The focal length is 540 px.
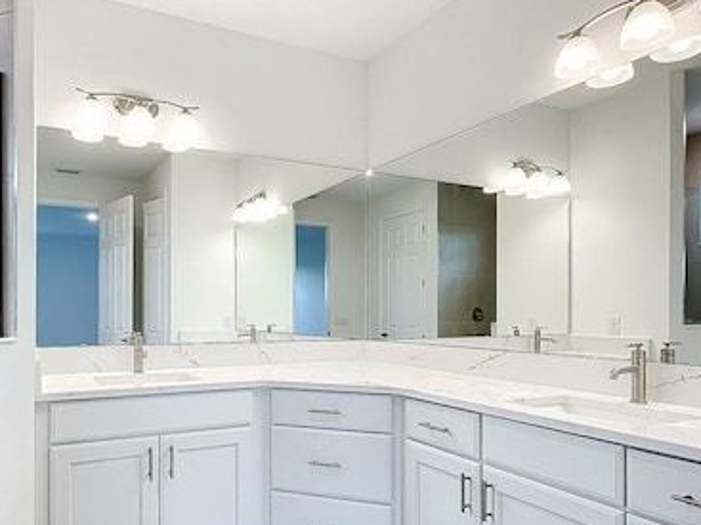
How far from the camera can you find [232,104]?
110 inches

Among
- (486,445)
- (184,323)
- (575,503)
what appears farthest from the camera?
(184,323)

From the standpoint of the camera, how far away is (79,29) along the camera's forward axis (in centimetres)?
236

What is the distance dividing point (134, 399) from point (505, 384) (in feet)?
4.85

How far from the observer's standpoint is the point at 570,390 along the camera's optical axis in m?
2.13

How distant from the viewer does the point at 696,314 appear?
5.97ft

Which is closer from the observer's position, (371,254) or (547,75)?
(547,75)

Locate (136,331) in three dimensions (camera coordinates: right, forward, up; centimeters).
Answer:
(-102, 239, -33)

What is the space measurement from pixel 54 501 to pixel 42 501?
4 cm

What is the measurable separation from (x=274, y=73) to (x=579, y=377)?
6.87 feet

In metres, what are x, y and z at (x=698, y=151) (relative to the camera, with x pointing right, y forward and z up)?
(1.03, 1.87, 0.32)

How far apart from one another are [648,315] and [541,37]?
1.17 metres

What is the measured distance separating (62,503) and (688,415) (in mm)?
2010

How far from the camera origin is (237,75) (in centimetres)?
284

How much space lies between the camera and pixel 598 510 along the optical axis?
1.42 meters

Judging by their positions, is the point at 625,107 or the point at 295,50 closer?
the point at 625,107

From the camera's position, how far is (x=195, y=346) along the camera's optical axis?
255 centimetres

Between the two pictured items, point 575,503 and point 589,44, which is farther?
point 589,44

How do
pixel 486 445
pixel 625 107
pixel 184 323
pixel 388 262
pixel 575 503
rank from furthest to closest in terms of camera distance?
1. pixel 388 262
2. pixel 184 323
3. pixel 625 107
4. pixel 486 445
5. pixel 575 503

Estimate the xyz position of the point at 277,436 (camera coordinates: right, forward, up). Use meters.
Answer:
(-0.32, 2.19, -0.74)

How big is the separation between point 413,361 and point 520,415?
4.07 ft

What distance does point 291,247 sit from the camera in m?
2.94

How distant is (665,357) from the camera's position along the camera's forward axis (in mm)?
1879
